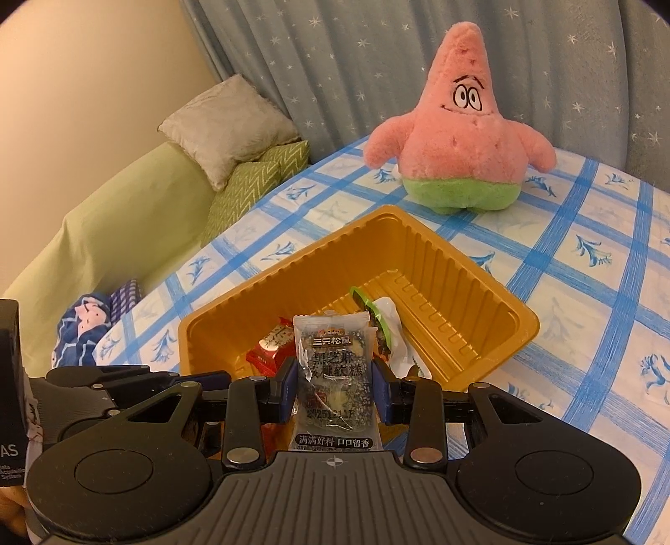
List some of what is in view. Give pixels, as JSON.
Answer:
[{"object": "clear sesame-cake packet", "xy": [332, 361]}]

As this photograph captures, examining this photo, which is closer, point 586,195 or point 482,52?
point 482,52

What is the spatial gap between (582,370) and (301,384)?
24.2cm

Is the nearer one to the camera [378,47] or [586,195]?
[586,195]

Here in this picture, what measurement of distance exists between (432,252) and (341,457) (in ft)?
0.82

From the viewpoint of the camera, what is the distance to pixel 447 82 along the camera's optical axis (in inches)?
11.48

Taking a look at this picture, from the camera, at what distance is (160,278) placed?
45.38 inches

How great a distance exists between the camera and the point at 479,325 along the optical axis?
0.25 m

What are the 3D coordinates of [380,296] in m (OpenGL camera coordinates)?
(0.049, -0.007, -0.338)

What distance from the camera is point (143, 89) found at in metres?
1.03

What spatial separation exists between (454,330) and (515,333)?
84 millimetres

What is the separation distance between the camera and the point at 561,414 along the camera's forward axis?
0.625ft

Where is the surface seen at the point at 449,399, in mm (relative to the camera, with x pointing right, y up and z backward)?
(35, -33, -87)

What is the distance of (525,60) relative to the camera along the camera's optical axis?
1.397 feet

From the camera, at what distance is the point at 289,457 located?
2.26 inches

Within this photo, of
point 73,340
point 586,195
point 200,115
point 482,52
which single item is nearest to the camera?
point 482,52

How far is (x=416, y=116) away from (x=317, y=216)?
223 mm

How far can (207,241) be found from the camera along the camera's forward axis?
44.42 inches
